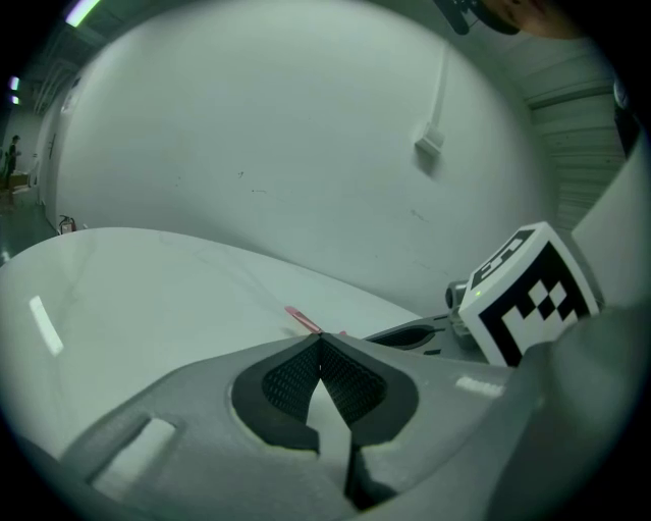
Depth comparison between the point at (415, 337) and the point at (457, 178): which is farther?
In this photo, of the point at (415, 337) and the point at (457, 178), the more distant one is the point at (457, 178).
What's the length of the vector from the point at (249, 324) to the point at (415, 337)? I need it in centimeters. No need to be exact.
The point at (249, 324) and the point at (415, 337) are 22 centimeters apart.
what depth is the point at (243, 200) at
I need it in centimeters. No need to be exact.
The point at (243, 200) appears at a camera distance of 43 centimeters.
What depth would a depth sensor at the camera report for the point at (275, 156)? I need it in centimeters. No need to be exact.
The distance between the lens and the point at (275, 156) is 40 centimeters.
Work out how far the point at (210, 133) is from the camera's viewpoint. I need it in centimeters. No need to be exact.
Relative to the camera, the point at (210, 133) sits at a depth of 35 centimeters.
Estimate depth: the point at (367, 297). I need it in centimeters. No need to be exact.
Relative to the camera, the point at (367, 297) sits at a depth of 49 centimeters.
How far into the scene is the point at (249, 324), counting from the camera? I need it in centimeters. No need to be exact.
The distance between the camera and the point at (249, 324) comes out to 21 centimeters.
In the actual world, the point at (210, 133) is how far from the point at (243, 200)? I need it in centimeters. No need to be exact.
The distance from the point at (210, 133) to the point at (243, 200) is 28 centimeters.
